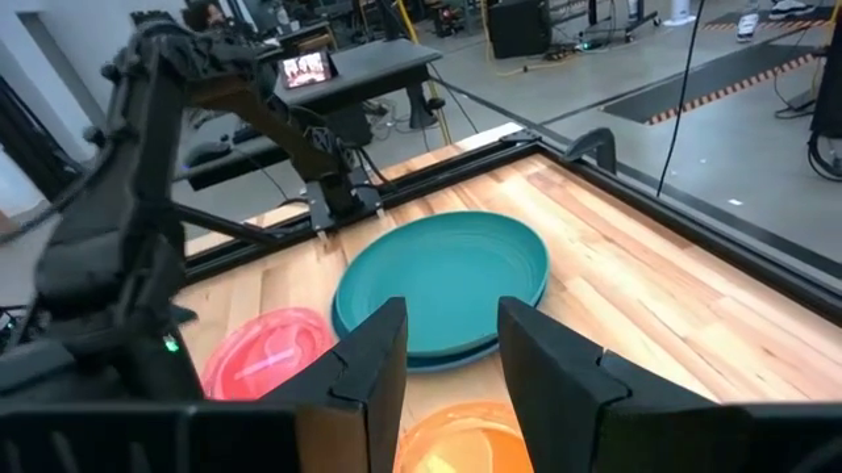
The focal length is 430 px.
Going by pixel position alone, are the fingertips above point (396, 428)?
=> Yes.
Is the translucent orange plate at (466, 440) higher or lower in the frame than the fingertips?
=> In the frame, the translucent orange plate at (466, 440) appears lower than the fingertips.
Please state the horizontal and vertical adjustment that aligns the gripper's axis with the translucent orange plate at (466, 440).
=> Go 3 centimetres right and 23 centimetres down.
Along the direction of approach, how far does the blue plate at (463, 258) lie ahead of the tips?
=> 41 centimetres more.
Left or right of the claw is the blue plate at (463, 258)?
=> That's right.
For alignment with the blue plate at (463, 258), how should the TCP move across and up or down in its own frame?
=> The gripper should go 5 centimetres right and 16 centimetres down.
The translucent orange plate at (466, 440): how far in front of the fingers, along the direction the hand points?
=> 18 centimetres in the pointing direction.
